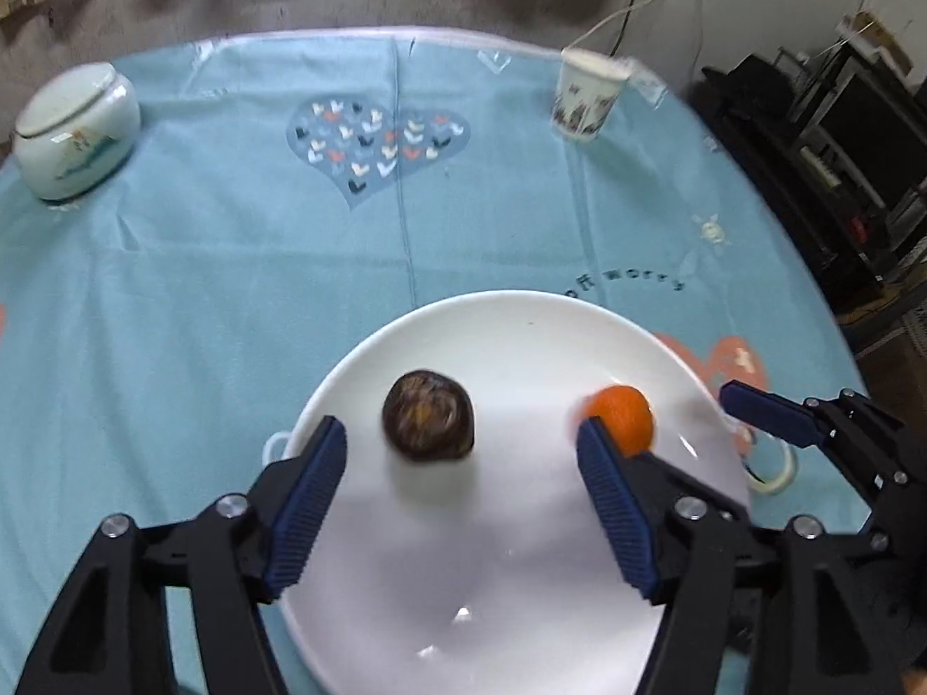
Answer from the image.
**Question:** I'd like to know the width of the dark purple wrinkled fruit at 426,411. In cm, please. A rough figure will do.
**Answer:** Around 4 cm, I'd say.

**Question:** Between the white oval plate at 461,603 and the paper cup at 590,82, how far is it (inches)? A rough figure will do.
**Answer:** approx 17 in

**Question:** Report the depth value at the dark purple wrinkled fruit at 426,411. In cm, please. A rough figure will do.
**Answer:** 20 cm.

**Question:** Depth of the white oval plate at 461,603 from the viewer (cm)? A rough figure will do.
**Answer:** 17 cm from the camera.

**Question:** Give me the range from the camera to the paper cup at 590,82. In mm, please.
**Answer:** Estimated at 356 mm.

